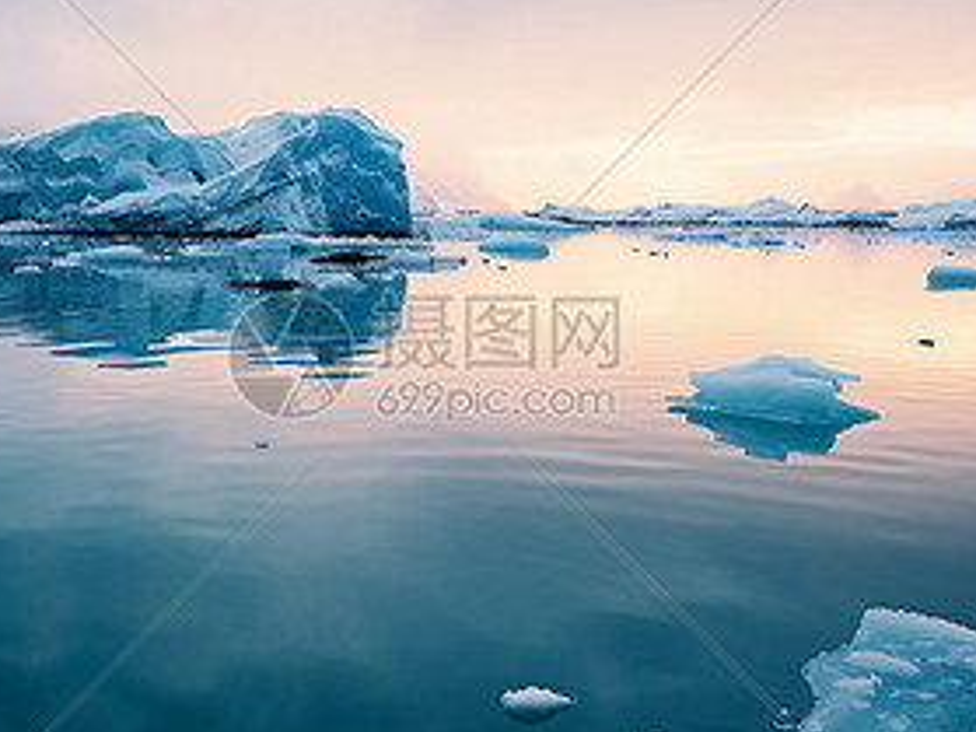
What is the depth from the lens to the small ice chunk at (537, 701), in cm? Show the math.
Edge pixels: (500, 707), (573, 698)
Physical size across the line of sight ≈ 26.9 cm
Apparent size = √((573 - 500)² + (707 - 698)²) = 74 px
Focal length ≈ 950 px
Distance = focal length · physical size / apparent size = 950 · 26.9 / 74 = 345.3 cm
